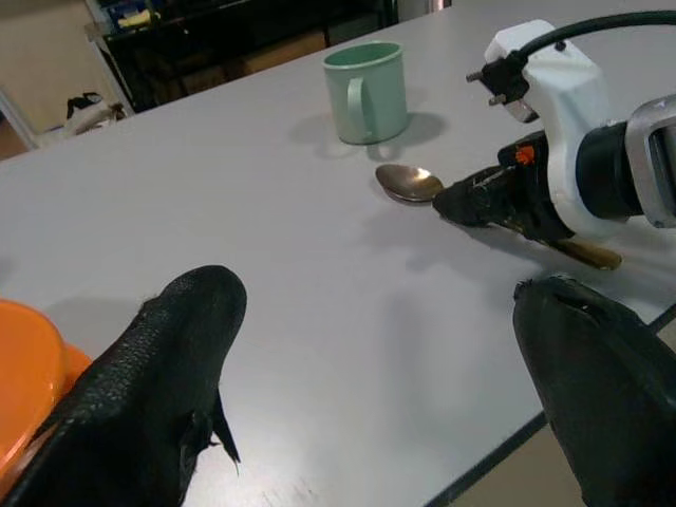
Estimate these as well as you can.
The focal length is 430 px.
Operator: What's the range from the camera to the point at (378, 471)? Measure in cm.
Robot: Around 18.9 centimetres.
Operator: What distance separates the point at (576, 117) from the camera? Measure in cm.
Robot: The point at (576, 117) sits about 19.6 centimetres away.
Operator: Identify whichever of the point at (300, 466) and the point at (169, 362) lies farther from the camera.
Robot: It's the point at (300, 466).
Operator: Quick one: the point at (500, 417) or the point at (170, 368), which is farther out from the camera?
Robot: That's the point at (500, 417).
Operator: Report the depth value at the point at (327, 461). Measure in cm.
Robot: The depth is 19.7 centimetres.
